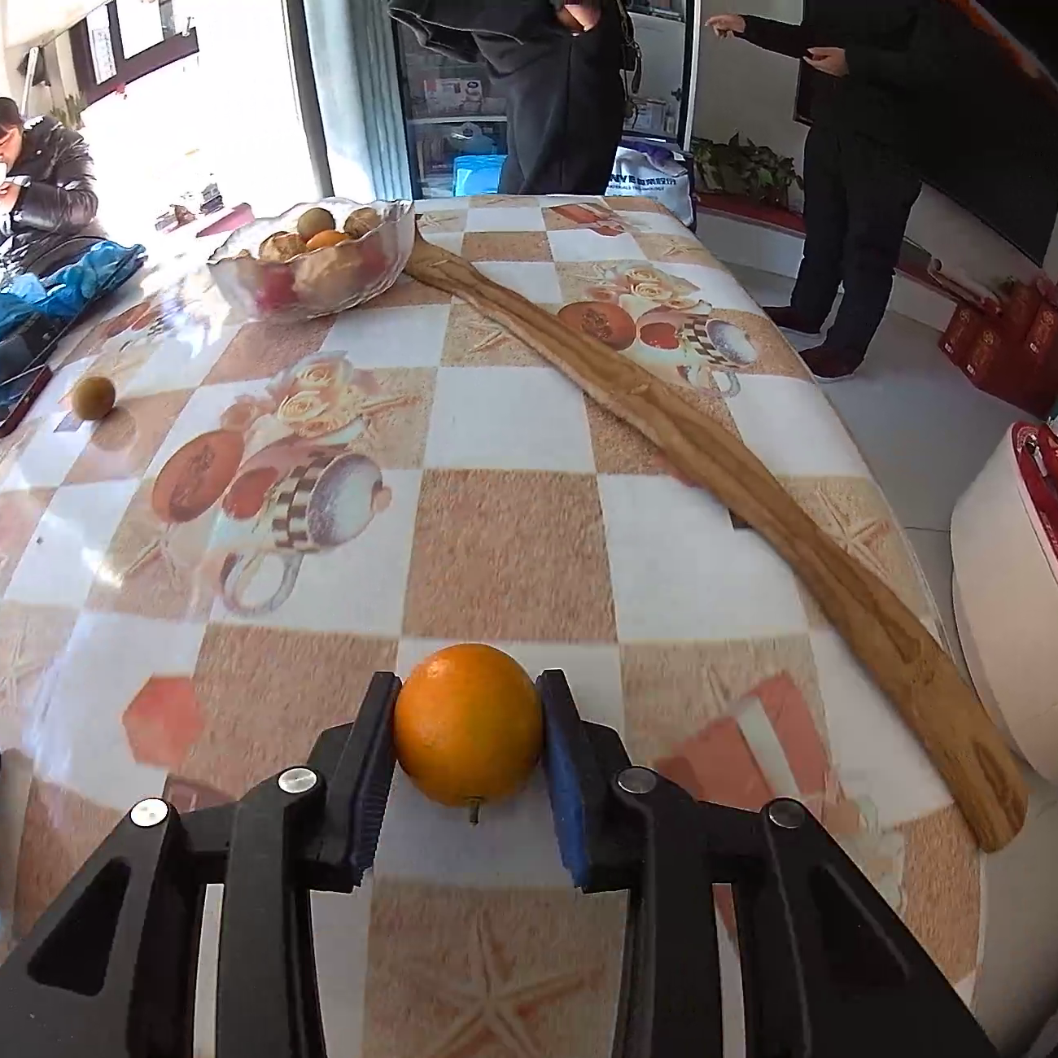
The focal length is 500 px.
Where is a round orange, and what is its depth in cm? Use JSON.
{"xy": [469, 729], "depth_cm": 9.0}
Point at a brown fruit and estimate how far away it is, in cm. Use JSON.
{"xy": [94, 395], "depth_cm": 20.5}
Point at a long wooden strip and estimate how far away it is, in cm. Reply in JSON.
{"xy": [885, 637], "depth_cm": 11.4}
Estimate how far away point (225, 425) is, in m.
0.202
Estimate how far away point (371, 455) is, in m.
0.184
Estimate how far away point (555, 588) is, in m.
0.148
